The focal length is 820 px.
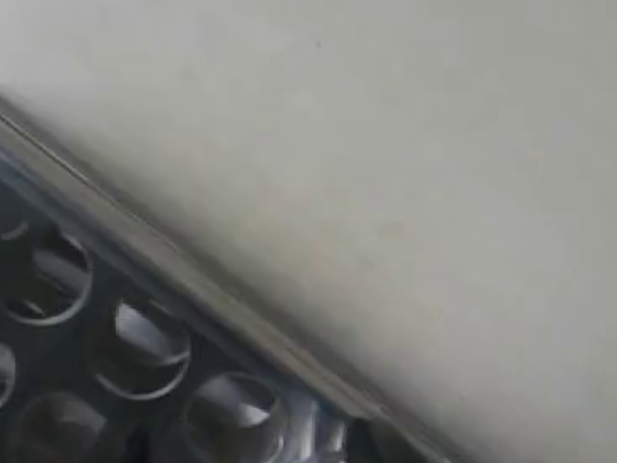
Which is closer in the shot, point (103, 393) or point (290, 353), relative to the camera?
point (103, 393)

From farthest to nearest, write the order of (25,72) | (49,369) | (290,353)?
(25,72), (290,353), (49,369)

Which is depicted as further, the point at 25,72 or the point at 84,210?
the point at 25,72

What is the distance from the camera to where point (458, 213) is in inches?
10.28

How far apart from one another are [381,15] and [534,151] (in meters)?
0.063

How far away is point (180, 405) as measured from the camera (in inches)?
6.69

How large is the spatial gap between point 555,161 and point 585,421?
0.081 m

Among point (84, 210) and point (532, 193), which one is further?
point (532, 193)

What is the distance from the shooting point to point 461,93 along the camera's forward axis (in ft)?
0.859

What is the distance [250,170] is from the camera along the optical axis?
25.9 centimetres

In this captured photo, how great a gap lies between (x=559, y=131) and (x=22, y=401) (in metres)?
0.179

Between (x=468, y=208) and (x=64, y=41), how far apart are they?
13.6 cm

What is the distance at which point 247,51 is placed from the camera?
0.849ft

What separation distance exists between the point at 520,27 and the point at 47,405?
0.594ft

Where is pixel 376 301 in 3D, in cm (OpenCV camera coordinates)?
(2.1, 2.2, 26.0)

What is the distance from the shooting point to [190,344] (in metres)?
0.171

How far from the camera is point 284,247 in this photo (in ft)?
0.850

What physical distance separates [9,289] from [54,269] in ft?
0.034

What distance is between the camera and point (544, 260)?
0.861ft

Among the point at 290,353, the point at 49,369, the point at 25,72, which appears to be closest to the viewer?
the point at 49,369

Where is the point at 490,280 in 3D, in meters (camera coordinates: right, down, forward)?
(0.056, 0.015, 0.261)

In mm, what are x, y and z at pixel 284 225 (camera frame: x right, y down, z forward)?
(-8, -2, 259)

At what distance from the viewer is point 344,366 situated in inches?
10.11
